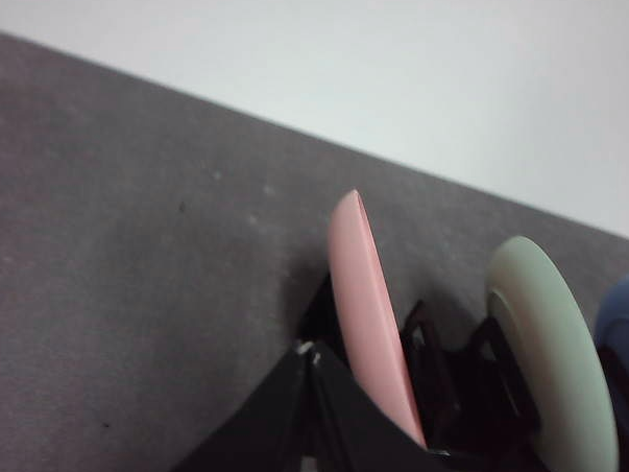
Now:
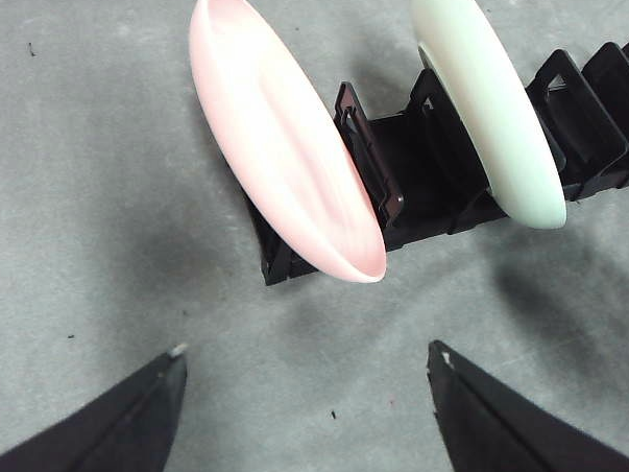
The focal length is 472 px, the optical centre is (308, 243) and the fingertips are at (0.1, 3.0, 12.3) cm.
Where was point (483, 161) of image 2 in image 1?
[542, 408]
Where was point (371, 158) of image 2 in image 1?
[433, 367]
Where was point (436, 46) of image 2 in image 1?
[514, 297]
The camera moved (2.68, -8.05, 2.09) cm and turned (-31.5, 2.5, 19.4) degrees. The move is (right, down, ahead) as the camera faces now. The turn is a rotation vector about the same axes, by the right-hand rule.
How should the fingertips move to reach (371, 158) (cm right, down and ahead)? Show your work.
In image 1: (433, 367)
Lens distortion: small
Without the rotation = (433, 367) rotated by (31.5, -2.5, -19.4) degrees = (404, 58)
Shift in y = 58 − 158 = -100 px
Pixels from centre = 58 − 243 = -185 px
Depth = (focal length × move down − pixels from centre × move ahead) / shift = (472 × (-8.05) − (-185) × 2.09) / (-100) = (-3799.6 − (-386.65)) / (-100) = -3412.95 / (-100) = 34.1 cm
Right of the camera = (x − centre x) × depth / focal length = (371 − 308) × 34.1 / 472 = 4.6 cm
Down from the camera = (y − centre y) × depth / focal length = (158 − 243) × 34.1 / 472 = -6.1 cm
From the fingertips = (right, down, depth) − fingertips = (4.6, -6.1, 34.1) − (0.1, 3.0, 12.3) = (4.5, -9.1, 21.8) cm
Between the fingers? no
